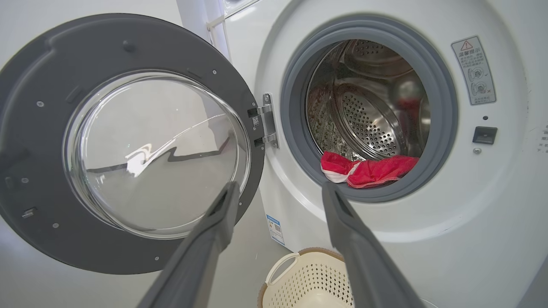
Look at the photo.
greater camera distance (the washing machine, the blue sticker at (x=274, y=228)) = the blue sticker
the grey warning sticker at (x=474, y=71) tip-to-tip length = 8.2 cm
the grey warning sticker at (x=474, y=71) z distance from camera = 23.6 cm
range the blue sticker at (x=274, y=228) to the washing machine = 45.2 cm
